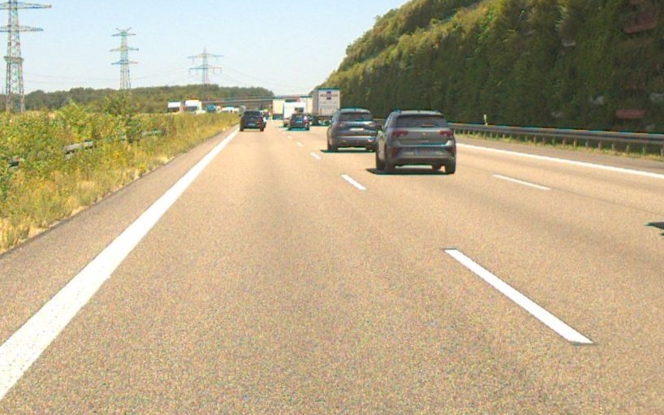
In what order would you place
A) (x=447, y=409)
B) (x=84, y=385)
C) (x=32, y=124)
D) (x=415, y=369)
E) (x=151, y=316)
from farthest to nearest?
(x=32, y=124)
(x=151, y=316)
(x=415, y=369)
(x=84, y=385)
(x=447, y=409)

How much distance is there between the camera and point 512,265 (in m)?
13.5

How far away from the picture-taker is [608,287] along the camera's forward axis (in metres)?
11.7

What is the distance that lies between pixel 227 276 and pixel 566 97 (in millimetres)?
57590

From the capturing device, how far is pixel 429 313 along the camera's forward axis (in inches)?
401

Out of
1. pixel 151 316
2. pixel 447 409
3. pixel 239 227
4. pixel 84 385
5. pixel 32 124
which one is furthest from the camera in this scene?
pixel 32 124

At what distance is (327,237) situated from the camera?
1615cm

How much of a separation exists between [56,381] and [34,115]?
18.5m

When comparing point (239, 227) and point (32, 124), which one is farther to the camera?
point (32, 124)

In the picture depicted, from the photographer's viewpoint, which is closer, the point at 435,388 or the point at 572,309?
the point at 435,388

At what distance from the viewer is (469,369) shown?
7966 millimetres

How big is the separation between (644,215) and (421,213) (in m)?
3.31

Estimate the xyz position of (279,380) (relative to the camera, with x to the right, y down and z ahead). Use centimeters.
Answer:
(-30, 94, 757)

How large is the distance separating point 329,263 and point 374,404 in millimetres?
6447

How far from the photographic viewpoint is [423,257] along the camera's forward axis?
14.1m

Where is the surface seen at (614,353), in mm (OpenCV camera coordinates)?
(1808, 888, 8553)

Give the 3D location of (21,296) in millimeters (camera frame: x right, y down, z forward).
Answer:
(-2565, 699, 10815)

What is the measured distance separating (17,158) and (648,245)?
11790 mm

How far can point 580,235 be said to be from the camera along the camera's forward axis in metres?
16.6

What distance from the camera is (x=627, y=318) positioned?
1003cm

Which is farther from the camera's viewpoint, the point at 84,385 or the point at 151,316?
the point at 151,316

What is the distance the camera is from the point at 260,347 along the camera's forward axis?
8618mm

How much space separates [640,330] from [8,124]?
16818 millimetres
